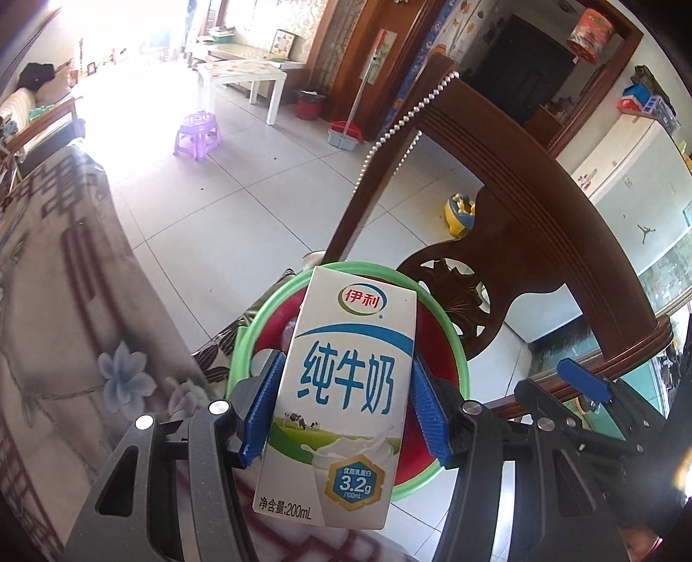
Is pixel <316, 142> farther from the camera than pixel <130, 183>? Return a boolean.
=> True
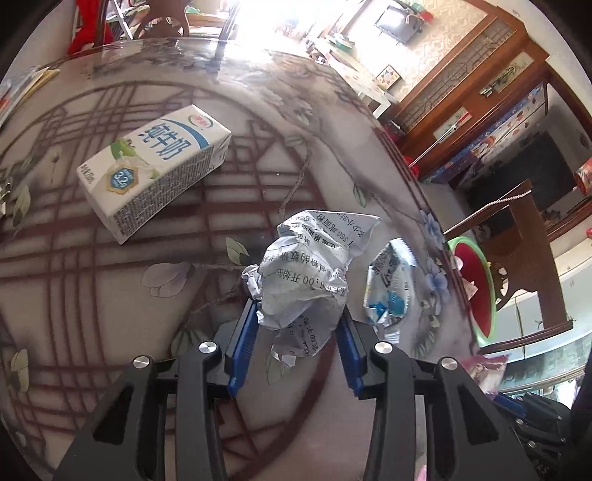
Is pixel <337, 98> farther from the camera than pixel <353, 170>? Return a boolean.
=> True
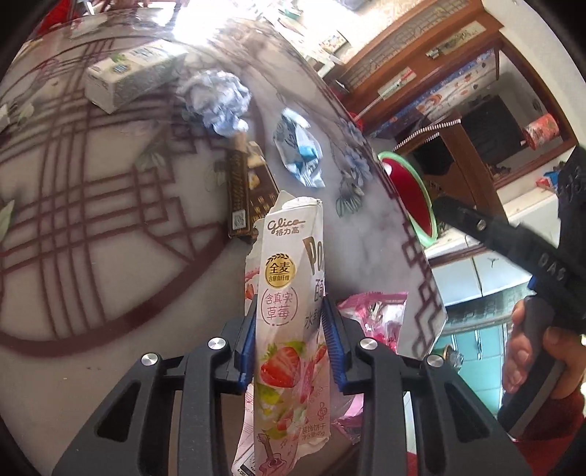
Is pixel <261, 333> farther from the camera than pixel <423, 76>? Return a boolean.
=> False
